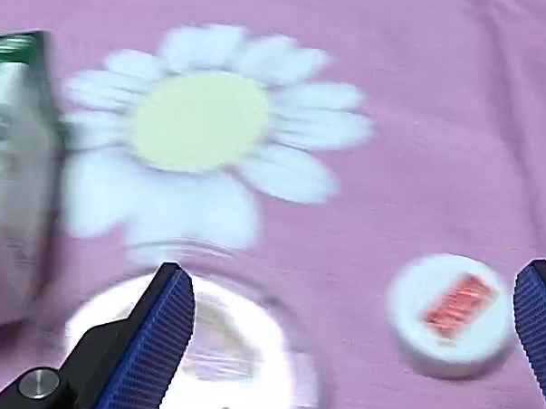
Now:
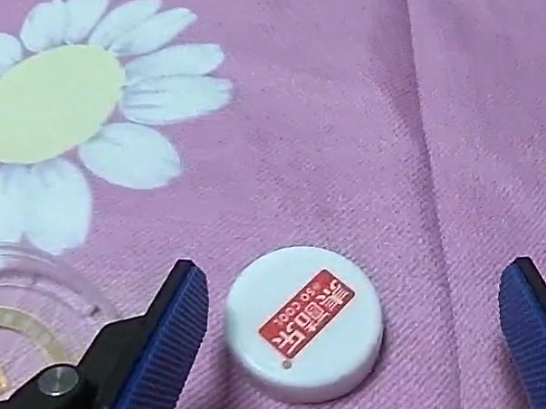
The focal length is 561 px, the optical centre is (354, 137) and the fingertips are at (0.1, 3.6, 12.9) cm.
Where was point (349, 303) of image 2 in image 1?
[490, 299]
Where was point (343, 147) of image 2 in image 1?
[470, 179]
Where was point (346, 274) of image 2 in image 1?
[486, 277]
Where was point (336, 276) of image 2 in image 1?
[478, 278]
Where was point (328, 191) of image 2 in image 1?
[461, 214]
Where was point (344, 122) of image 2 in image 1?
[469, 159]
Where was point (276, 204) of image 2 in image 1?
[421, 223]
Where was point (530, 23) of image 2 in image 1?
out of view
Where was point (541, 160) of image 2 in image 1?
out of view
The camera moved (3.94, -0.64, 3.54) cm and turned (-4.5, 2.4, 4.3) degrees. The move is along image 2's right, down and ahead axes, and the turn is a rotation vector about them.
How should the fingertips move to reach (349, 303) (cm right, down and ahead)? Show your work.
In image 1: (490, 299)
Lens distortion: too large to triangulate
Depth ≈ 13.0 cm
Right of the camera ≈ -0.1 cm
Down from the camera ≈ 4.0 cm
Offset = (right, down, depth) - fingertips = (-0.1, 4.0, 13.0) - (0.1, 3.6, 12.9) = (-0.2, 0.4, 0.1) cm
Between the fingers? yes
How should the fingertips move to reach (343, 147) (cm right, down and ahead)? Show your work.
In image 1: (470, 179)
Lens distortion: small
With the camera's turn undone = (470, 179) rotated by (4.5, -2.4, -4.3) degrees = (447, 127)
Parallax in x = 447 - 343 = 104 px
Pixels from centre = 447 - 354 = 93 px
Depth = (focal length * move right - pixels from centre * move ahead) / parallax = (561 * 3.94 - 93 * 3.54) / 104 = (2210.34 - 329.22) / 104 = 1881.12 / 104 = 18.1 cm
Right of the camera = (x - centre x) * depth / focal length = (343 - 354) * 18.1 / 561 = -0.4 cm
Down from the camera = (y - centre y) * depth / focal length = (147 - 137) * 18.1 / 561 = 0.3 cm
Offset = (right, down, depth) - fingertips = (-0.4, 0.3, 18.1) - (0.1, 3.6, 12.9) = (-0.5, -3.3, 5.2) cm
Between the fingers? no
